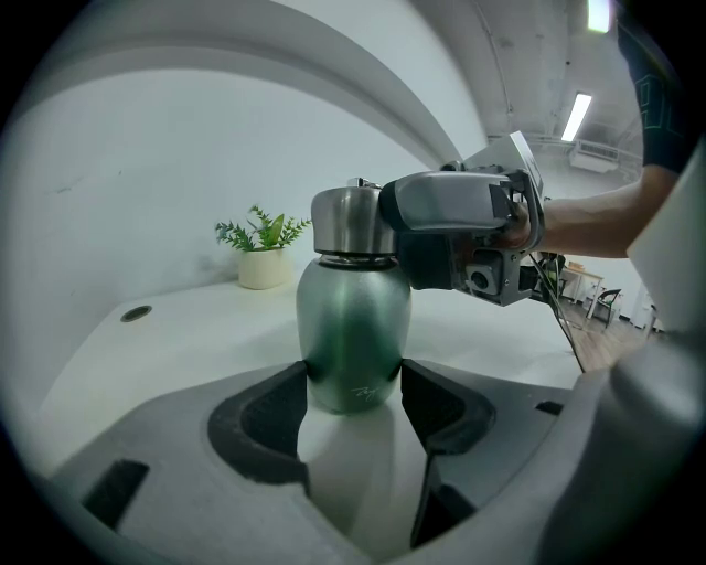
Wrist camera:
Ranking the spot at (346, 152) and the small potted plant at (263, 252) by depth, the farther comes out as the spot at (346, 152).
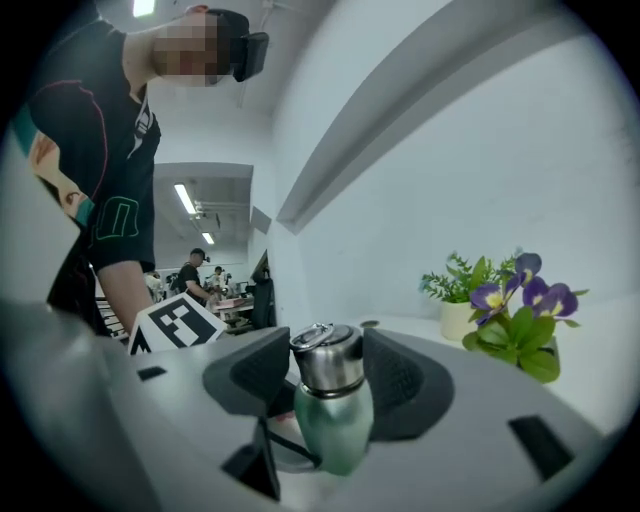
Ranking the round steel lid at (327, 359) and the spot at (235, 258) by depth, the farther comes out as the spot at (235, 258).
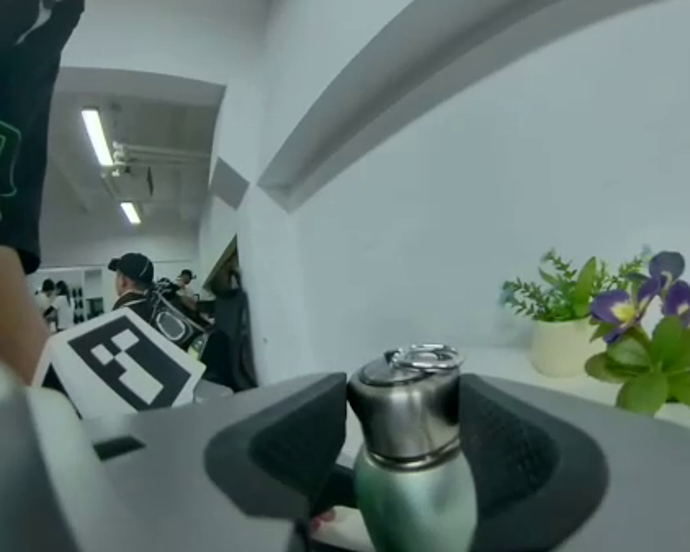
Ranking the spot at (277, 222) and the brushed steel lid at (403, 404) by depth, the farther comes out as the spot at (277, 222).
